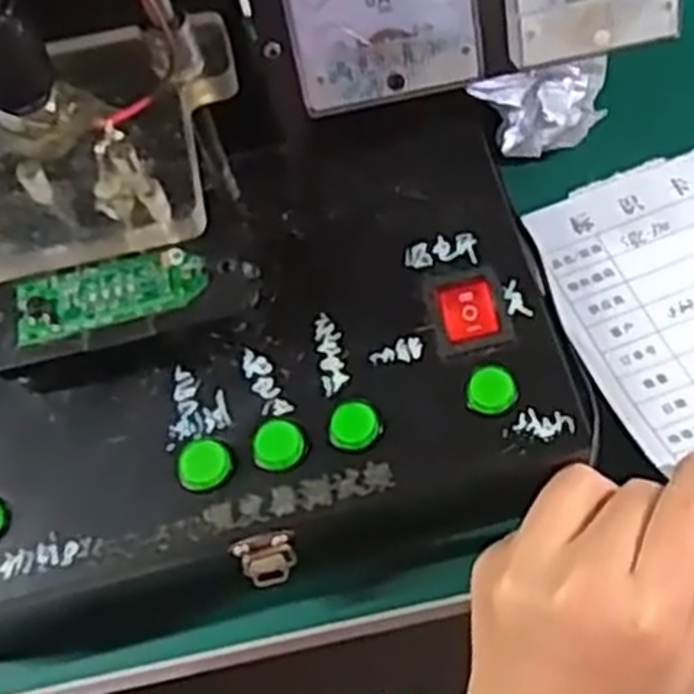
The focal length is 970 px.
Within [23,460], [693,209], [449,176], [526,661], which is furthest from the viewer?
[693,209]

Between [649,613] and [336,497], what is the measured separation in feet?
0.330

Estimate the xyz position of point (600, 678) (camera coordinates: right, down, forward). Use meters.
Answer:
(0.075, 0.097, 0.286)

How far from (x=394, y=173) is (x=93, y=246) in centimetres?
12.3

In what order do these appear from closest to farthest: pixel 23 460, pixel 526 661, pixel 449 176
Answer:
pixel 526 661 < pixel 23 460 < pixel 449 176

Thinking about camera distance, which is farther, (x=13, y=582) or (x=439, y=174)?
(x=439, y=174)

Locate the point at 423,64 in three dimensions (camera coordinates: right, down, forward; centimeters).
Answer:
(2.7, -10.1, 33.9)

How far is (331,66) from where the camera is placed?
33.5cm

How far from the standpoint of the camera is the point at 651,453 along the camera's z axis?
343 millimetres

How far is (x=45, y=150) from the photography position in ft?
0.971

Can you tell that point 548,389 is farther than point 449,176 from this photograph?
No

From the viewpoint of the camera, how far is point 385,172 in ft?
1.200

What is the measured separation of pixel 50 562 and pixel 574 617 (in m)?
0.158

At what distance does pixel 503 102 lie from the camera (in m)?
0.422

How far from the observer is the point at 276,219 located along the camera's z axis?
1.185 feet

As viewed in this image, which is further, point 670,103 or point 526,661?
point 670,103

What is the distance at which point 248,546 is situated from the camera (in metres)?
0.311

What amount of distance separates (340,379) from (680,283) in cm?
15.5

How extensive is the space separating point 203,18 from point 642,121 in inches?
8.45

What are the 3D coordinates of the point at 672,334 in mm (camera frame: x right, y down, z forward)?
(130, -5, 375)

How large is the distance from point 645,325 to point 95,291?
208mm

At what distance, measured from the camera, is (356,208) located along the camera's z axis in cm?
35.9

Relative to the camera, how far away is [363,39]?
0.334 meters
